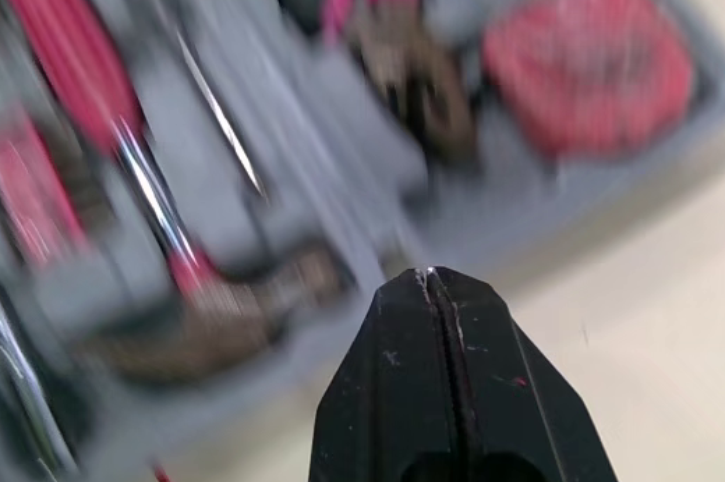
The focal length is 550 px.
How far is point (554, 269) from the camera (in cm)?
16.4
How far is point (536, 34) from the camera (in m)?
0.168
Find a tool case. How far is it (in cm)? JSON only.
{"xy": [357, 192], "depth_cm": 15.7}
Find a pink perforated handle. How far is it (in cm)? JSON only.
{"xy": [69, 39], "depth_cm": 16.5}
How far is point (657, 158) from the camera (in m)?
0.163
